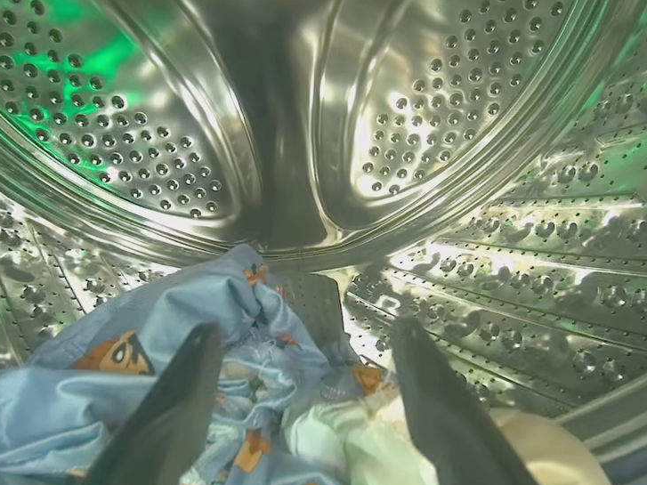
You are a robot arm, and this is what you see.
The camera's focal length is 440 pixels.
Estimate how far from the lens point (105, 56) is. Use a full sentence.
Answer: The distance between the lens and point (105, 56) is 311 millimetres.
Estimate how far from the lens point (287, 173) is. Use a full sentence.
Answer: The distance between the lens and point (287, 173) is 369 millimetres.
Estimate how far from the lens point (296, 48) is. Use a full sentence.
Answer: The distance between the lens and point (296, 48) is 307 millimetres.
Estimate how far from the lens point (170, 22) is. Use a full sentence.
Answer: The distance between the lens and point (170, 22) is 299 millimetres.
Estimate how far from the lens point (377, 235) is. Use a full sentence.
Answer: The distance between the lens and point (377, 235) is 408 millimetres.
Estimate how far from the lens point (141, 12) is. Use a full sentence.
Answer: The distance between the lens and point (141, 12) is 296 millimetres.
